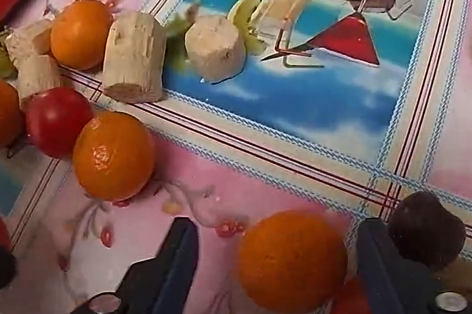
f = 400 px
The orange at x=291, y=259 is approximately 0.035 meters in width.
The z-distance from the camera to the tomato at x=58, y=113 is 0.150 meters.
